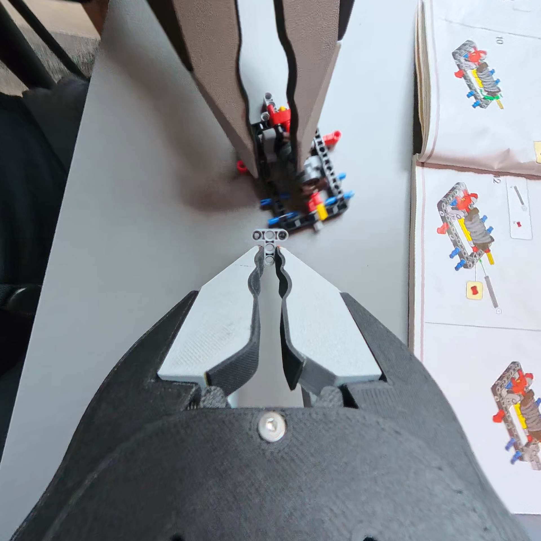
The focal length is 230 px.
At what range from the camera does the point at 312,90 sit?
0.379ft

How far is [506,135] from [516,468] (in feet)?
0.842

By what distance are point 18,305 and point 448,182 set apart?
14.90 inches

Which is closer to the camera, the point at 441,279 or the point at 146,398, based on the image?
the point at 146,398

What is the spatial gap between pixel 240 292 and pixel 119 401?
0.168ft

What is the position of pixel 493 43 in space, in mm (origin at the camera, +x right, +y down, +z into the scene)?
(197, -200, 200)

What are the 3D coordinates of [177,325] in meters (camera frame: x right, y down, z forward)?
(-0.033, 0.019, 0.079)

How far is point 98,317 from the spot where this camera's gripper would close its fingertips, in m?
0.136

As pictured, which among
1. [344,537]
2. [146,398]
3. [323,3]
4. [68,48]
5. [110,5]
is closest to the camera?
[344,537]

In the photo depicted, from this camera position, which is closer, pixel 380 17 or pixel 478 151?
pixel 478 151

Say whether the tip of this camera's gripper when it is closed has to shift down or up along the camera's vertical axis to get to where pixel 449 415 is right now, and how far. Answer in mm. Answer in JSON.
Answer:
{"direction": "down", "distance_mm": 50}

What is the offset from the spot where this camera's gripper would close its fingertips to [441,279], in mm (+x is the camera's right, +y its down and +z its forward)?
(137, 21, 28)

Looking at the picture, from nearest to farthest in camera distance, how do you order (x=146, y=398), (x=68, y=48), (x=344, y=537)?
(x=344, y=537)
(x=146, y=398)
(x=68, y=48)

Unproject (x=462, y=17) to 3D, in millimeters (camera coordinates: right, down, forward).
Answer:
(172, -226, 203)

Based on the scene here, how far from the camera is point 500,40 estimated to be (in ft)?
0.659

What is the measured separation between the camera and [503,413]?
0.173m

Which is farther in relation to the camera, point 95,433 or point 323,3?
point 323,3

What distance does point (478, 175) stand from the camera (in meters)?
0.191

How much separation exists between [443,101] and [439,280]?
142mm

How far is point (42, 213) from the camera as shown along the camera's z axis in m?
0.221

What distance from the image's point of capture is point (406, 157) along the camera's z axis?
193mm

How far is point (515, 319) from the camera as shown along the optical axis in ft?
0.592

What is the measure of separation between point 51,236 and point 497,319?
0.407 metres

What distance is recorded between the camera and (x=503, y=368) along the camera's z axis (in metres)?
0.176

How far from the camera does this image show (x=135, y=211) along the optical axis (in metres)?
0.176

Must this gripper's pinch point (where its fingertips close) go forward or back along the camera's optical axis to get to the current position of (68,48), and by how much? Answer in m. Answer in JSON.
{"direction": "forward", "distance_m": 0.745}

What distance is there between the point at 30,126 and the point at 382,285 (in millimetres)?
409
